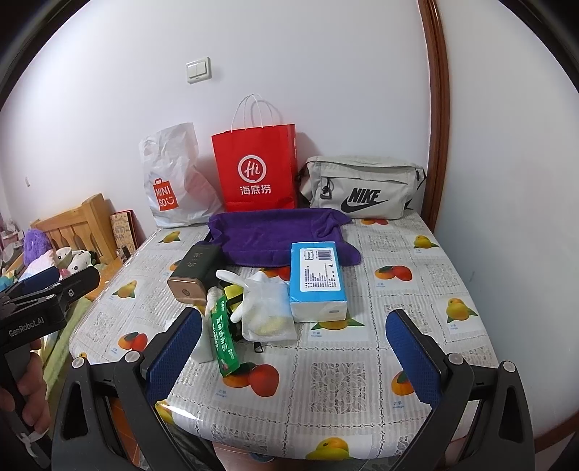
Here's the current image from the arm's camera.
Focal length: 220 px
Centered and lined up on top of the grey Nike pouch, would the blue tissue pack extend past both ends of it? no
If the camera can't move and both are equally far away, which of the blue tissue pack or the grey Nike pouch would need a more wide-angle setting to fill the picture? the grey Nike pouch
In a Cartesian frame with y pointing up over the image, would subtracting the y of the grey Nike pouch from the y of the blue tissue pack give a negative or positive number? negative
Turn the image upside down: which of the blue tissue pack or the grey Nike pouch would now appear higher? the blue tissue pack
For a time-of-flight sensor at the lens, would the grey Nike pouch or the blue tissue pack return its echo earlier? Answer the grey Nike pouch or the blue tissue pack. the blue tissue pack
